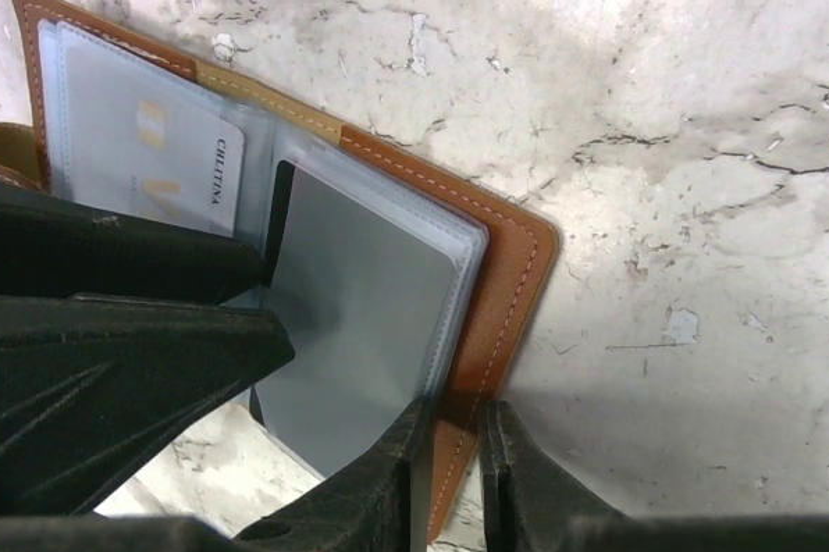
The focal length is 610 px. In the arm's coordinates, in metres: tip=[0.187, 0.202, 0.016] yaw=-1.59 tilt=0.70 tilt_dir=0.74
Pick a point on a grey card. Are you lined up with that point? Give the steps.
Grey card: pixel (358, 334)
Going straight down, the gripper lands at: (462, 408)
Offset right in the picture: about -0.027 m
Offset up in the picture: about 0.016 m
Picture right, in the arm's axes = (cos(yaw), sin(yaw)) = (cos(-1.59), sin(-1.59)) = (-0.019, -1.000)
Picture up, in the arm's axes = (-sin(yaw), cos(yaw)) = (1.000, -0.019)
Move = offset right * picture right + offset up * picture up = -0.027 * (-0.019, -1.000) + 0.016 * (1.000, -0.019) = (0.017, 0.027) m
New position = tip + move = (0.187, 0.202) + (0.017, 0.027) = (0.204, 0.229) m
Distance to move = sqrt(0.017^2 + 0.027^2) = 0.032 m
Lined up (within 0.02 m)? 0.032 >= 0.02, so no
